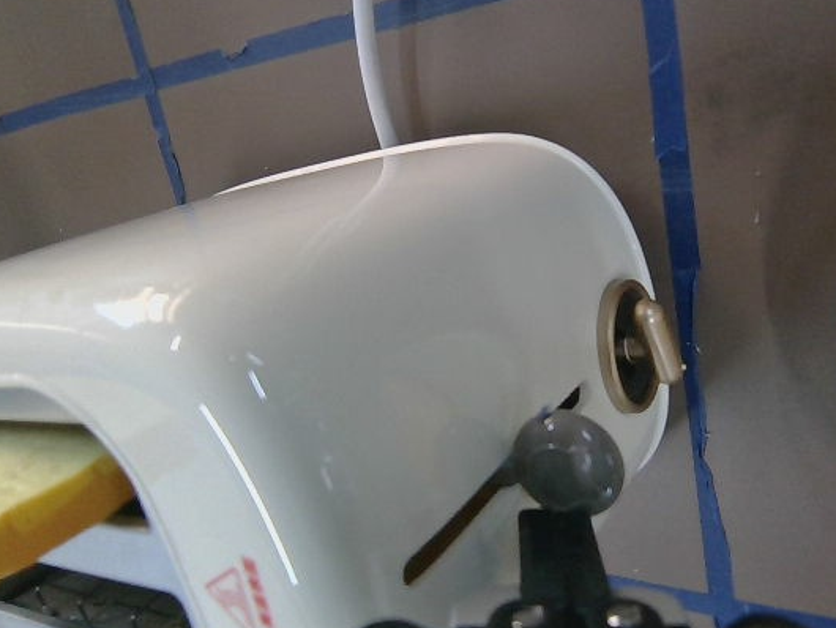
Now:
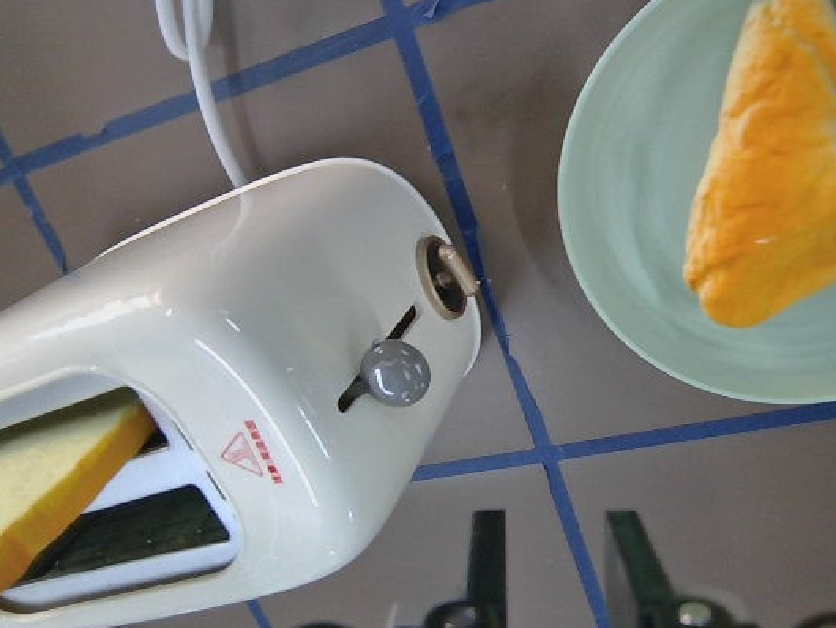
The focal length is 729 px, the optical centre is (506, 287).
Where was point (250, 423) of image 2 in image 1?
[249, 564]
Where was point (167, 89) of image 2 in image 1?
[323, 6]
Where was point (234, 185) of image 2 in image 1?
[380, 144]
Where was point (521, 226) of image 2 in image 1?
[768, 282]
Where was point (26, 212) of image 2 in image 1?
[153, 136]
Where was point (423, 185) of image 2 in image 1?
[631, 192]
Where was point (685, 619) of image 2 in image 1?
on the gripper
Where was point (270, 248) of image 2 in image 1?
[367, 254]
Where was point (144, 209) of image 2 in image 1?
[274, 156]
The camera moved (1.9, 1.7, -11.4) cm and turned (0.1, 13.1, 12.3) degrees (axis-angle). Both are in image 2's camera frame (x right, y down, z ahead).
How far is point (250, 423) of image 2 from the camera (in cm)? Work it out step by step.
In image 1: (249, 564)
Lens distortion: small
Without the rotation = (249, 564) rotated by (-0.1, -13.1, -12.3) degrees = (119, 668)
Shift in y = 668 - 423 = 245 px
Pixels from centre = 668 - 287 = 381 px
Depth = (focal length * move down - pixels from centre * move ahead) / shift = (729 * 1.7 - 381 * (-11.4)) / 245 = (1239.3 - (-4343.4)) / 245 = 5582.7 / 245 = 22.8 cm
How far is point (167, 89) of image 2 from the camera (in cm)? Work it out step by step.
In image 1: (323, 6)
Lens distortion: small
Without the rotation = (323, 6) rotated by (-0.1, -13.1, -12.3) degrees = (69, 48)
Shift in x = 69 - 167 = -98 px
Pixels from centre = 69 - 506 = -437 px
Depth = (focal length * move right - pixels from centre * move ahead) / shift = (729 * 1.9 - (-437) * (-11.4)) / (-98) = (1385.1 - 4981.8) / (-98) = -3596.7 / (-98) = 36.7 cm
